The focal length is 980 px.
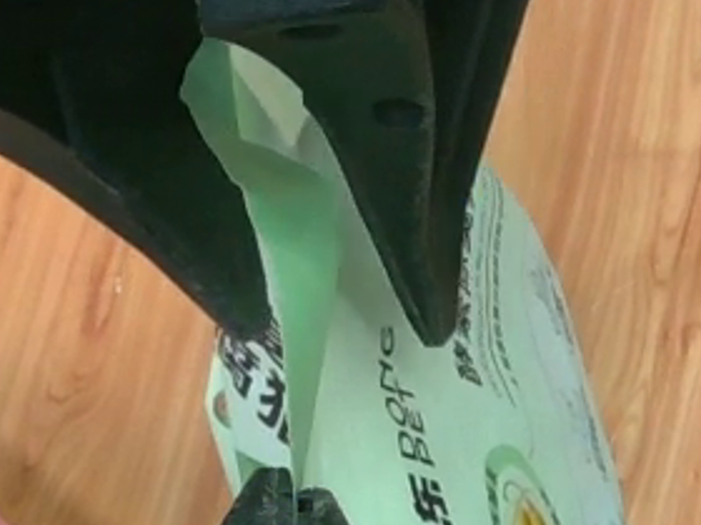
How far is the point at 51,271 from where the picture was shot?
1.813 ft

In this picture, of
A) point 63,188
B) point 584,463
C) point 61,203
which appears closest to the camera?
point 63,188

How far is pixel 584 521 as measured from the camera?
0.265 m

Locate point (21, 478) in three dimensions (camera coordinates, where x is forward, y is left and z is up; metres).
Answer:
(0.512, 0.179, -0.117)

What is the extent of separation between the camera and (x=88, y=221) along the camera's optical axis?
21.89 inches

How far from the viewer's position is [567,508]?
0.258 m

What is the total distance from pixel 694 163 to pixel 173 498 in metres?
0.295

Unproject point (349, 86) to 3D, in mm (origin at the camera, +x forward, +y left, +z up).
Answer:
(142, 0, 25)

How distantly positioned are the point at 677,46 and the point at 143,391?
31.3 centimetres

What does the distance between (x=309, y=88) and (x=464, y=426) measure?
10.6 centimetres

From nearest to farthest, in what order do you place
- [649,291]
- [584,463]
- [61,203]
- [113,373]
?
[584,463] < [649,291] < [113,373] < [61,203]

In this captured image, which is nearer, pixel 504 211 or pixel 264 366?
pixel 264 366

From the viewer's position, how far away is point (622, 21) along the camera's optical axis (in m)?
0.496

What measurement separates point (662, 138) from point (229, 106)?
0.321 metres

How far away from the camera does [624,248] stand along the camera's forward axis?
0.455m

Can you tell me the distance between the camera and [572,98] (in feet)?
1.606

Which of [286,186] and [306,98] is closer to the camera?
[306,98]

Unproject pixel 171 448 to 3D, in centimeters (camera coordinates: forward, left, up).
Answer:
(49.0, 9.2, -9.5)

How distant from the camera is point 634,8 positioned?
0.497 m

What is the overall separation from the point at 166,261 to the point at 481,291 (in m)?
0.098

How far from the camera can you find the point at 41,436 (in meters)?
0.517

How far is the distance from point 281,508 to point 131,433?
39.6 centimetres

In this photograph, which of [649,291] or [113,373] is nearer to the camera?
[649,291]
